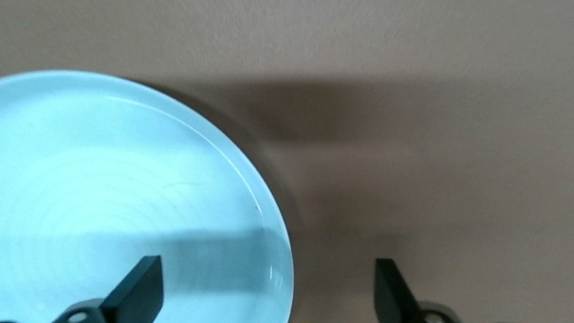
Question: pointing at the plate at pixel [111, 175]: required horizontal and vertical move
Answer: 0.073 m left; 0.041 m up

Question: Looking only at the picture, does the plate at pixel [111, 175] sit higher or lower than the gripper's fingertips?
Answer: higher

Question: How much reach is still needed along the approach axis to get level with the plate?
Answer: 0.008 m

